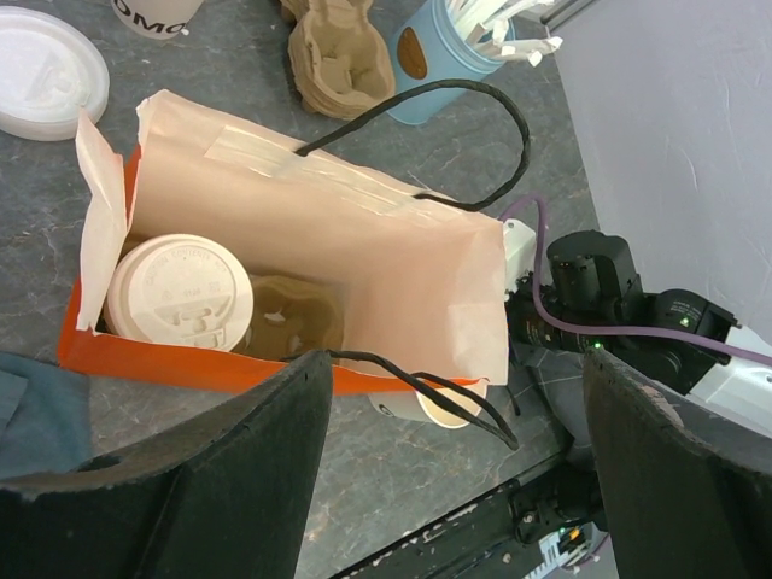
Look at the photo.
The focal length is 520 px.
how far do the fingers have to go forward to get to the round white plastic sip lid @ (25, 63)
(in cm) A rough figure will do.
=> 30
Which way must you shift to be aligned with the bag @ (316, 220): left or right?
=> left
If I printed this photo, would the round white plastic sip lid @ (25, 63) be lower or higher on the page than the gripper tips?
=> higher
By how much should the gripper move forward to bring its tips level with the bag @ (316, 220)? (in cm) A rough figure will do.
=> 19
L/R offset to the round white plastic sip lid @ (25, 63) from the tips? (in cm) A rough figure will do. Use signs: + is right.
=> -32
